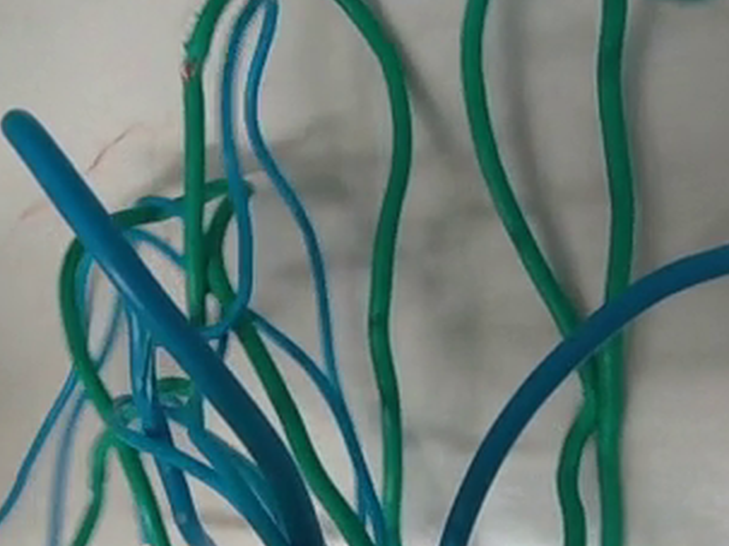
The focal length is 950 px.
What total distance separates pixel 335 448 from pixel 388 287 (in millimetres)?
31

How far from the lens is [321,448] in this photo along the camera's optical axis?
159mm

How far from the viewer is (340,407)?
0.15 metres

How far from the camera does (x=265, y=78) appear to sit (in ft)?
0.50

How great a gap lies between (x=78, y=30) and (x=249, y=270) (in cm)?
5.6

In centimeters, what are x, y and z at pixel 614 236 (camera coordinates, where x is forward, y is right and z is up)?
(12.9, 3.3, 0.5)

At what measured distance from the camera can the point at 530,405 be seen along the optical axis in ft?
0.44

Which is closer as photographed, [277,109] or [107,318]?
[277,109]

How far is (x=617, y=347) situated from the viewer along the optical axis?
132mm

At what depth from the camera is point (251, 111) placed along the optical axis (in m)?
0.15

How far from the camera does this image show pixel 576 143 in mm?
132

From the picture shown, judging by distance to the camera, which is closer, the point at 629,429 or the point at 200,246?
the point at 629,429

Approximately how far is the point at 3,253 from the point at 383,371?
0.293 ft

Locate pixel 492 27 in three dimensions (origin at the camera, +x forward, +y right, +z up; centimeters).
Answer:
(13.4, 1.8, 3.4)

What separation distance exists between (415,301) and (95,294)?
66mm

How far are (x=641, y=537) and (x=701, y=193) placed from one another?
49 mm

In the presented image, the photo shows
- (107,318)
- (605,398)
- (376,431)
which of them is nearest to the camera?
(605,398)

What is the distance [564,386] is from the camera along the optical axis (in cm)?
13.8

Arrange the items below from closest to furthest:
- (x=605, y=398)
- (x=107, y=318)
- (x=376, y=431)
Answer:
(x=605, y=398), (x=376, y=431), (x=107, y=318)

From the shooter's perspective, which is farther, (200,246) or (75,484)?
(75,484)

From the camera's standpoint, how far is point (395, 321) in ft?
0.49

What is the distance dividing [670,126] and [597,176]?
0.01m

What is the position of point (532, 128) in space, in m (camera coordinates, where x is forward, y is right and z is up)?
(0.134, 0.023, 0.020)
